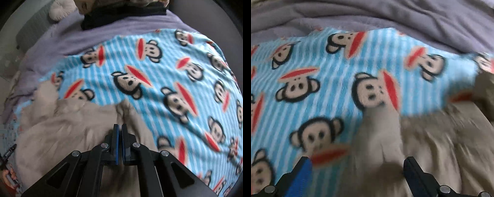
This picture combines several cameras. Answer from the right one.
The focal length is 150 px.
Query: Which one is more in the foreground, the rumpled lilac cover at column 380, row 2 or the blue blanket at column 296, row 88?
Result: the blue blanket
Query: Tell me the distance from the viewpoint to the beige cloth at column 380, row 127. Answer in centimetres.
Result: 14.3 cm
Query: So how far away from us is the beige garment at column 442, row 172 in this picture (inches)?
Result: 4.4 in
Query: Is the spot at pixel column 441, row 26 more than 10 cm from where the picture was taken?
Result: yes
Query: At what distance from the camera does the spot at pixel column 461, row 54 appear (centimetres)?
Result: 27.8 cm
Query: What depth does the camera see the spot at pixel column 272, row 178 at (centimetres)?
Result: 14.9 cm
